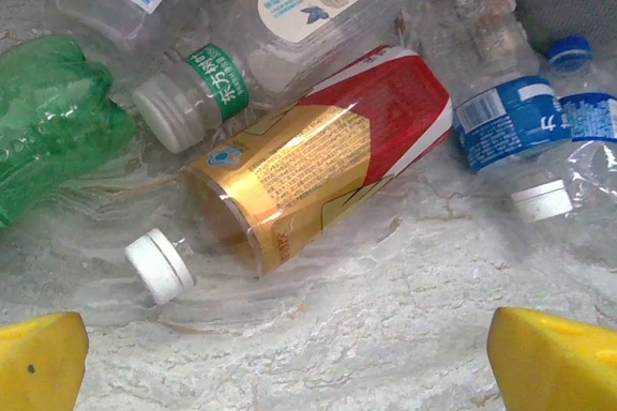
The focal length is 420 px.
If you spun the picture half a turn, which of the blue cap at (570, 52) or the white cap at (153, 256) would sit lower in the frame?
The blue cap
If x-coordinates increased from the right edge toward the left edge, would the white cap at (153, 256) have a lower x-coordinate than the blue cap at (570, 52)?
No
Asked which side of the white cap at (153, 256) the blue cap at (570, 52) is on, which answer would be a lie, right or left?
Left
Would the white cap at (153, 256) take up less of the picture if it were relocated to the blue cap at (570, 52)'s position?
Yes
